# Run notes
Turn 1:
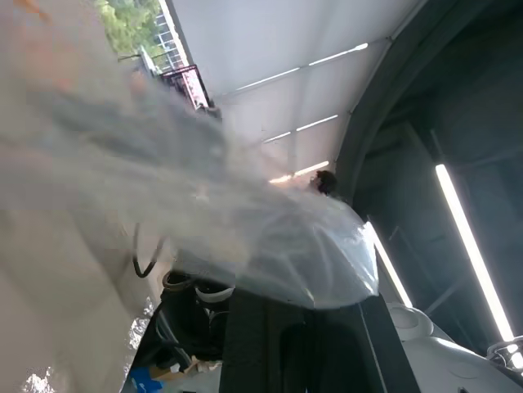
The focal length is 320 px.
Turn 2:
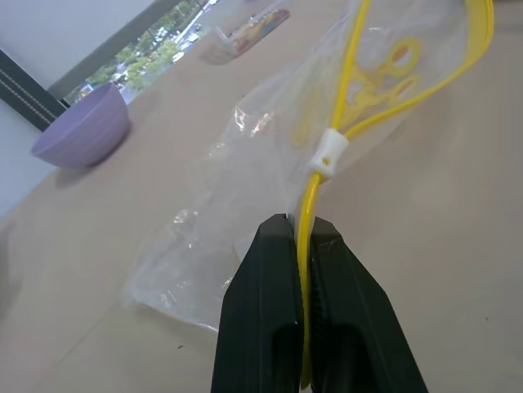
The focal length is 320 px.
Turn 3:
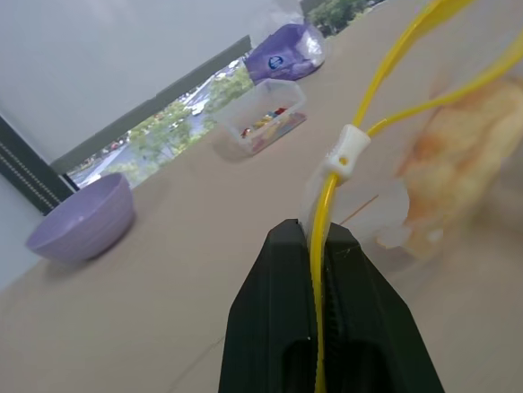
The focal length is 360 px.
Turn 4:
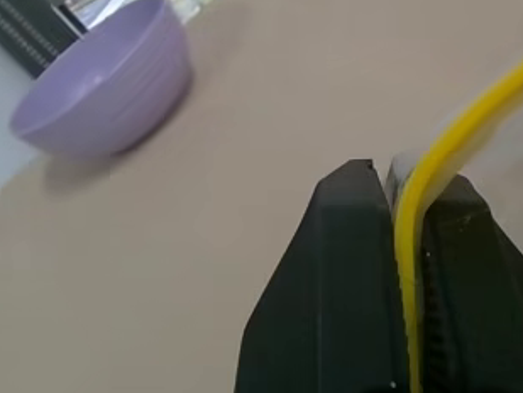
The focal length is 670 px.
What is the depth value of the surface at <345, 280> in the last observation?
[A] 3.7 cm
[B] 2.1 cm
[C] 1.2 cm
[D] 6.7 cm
[D]
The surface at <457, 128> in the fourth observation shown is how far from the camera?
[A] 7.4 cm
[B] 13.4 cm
[A]
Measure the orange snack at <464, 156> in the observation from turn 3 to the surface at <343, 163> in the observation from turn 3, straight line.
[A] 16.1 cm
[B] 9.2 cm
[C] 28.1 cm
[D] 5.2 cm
[B]
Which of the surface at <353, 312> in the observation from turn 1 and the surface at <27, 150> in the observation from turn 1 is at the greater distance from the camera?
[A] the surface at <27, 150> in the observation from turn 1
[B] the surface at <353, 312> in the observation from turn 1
[A]
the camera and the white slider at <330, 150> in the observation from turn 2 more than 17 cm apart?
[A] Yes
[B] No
[B]
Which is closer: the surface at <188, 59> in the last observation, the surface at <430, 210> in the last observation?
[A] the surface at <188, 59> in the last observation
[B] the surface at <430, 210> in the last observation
[B]
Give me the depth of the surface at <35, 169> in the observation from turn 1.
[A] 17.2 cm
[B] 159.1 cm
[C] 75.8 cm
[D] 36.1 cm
[A]
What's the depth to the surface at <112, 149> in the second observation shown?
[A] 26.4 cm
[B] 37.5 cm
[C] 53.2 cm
[B]
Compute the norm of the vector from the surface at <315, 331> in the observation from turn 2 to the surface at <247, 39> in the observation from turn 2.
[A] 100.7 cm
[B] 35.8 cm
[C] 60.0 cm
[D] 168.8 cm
[B]
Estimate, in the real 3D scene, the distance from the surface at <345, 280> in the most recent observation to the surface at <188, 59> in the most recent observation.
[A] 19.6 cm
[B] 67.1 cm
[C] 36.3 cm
[C]
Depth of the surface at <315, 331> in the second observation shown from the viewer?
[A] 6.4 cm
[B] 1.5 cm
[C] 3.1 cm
[A]
